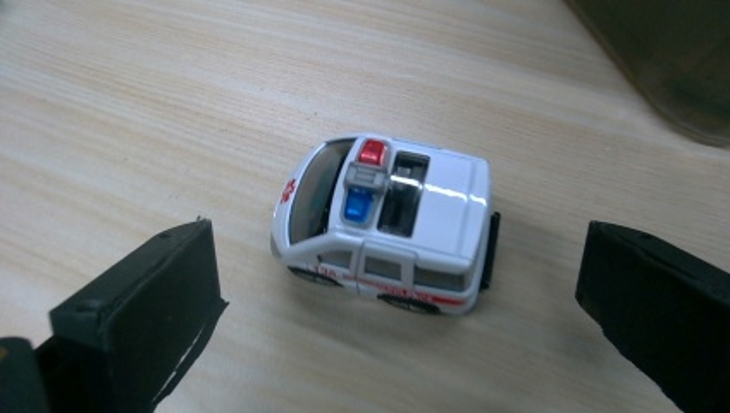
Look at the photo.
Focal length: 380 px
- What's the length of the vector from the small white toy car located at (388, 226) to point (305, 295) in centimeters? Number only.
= 4.3
